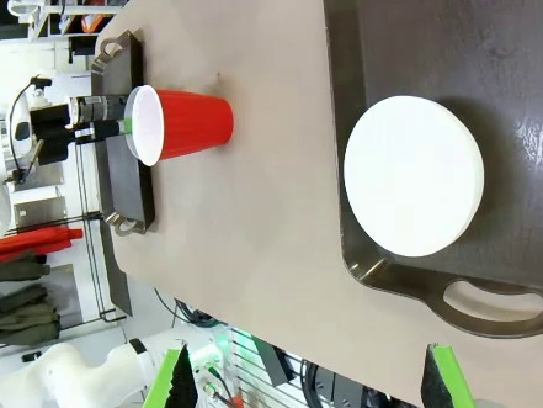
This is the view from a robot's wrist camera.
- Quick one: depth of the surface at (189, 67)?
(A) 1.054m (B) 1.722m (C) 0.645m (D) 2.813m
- C
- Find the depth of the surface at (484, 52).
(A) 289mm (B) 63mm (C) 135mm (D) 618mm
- A
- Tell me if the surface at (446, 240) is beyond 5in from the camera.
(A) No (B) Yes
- B
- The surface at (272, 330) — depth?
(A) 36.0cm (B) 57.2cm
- B
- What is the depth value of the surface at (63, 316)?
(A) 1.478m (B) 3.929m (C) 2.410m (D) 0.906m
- B
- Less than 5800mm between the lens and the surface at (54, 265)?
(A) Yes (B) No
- A
